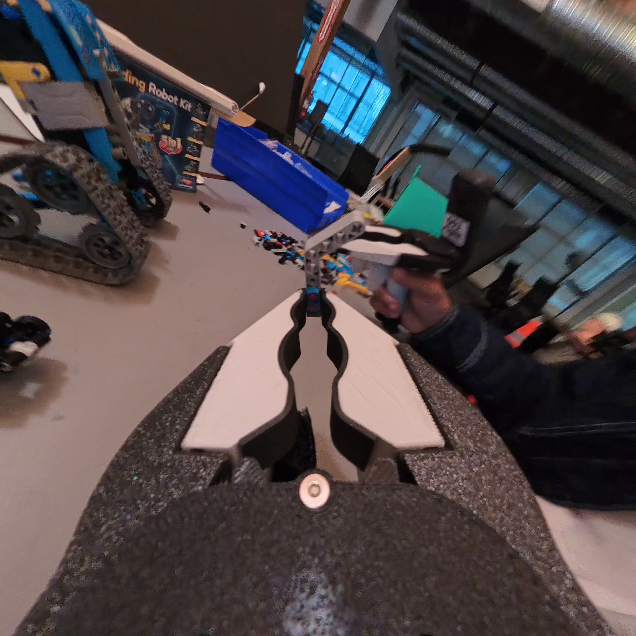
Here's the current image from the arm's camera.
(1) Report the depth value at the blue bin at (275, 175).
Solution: The camera is 557 mm from the blue bin at (275, 175).
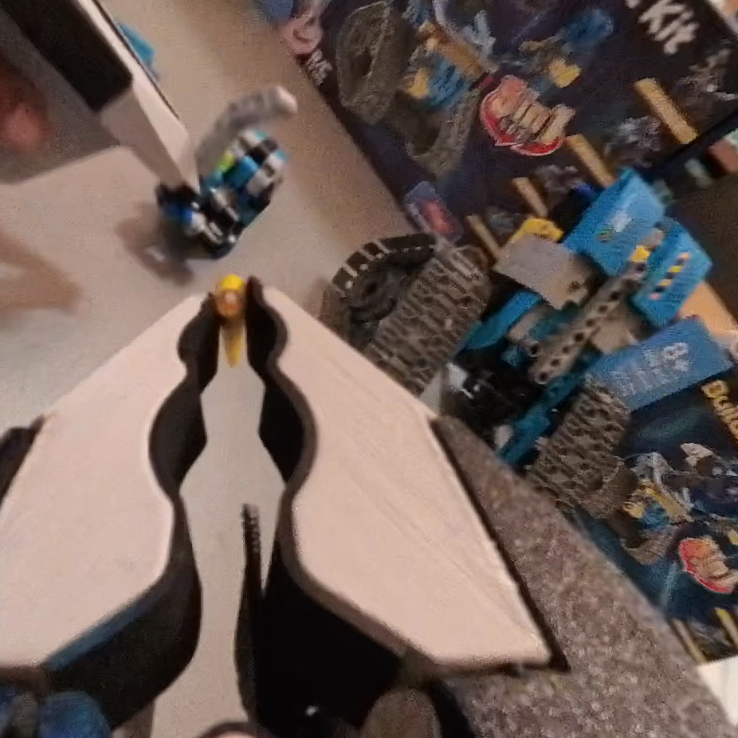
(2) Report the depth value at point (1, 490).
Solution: The camera is 75 mm from point (1, 490).
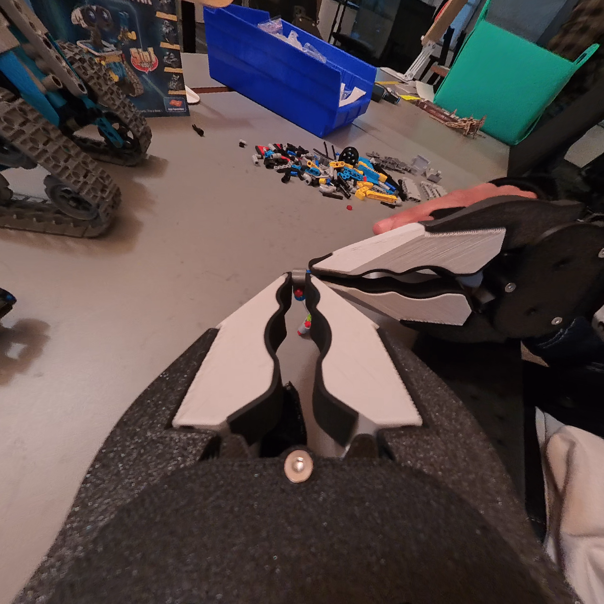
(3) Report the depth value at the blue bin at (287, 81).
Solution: The camera is 446 mm from the blue bin at (287, 81).
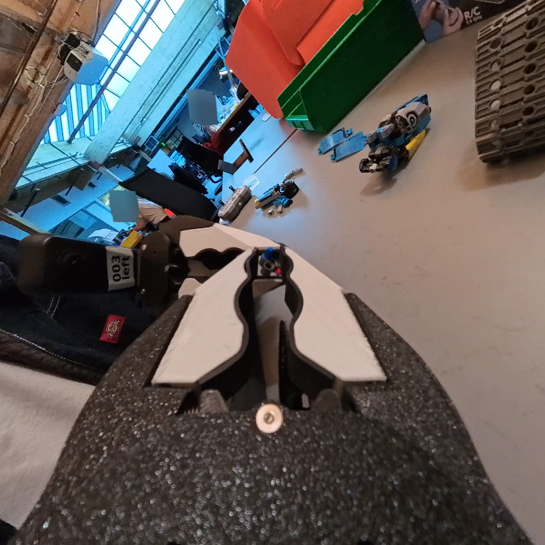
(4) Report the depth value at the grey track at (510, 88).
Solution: The camera is 154 mm from the grey track at (510, 88).
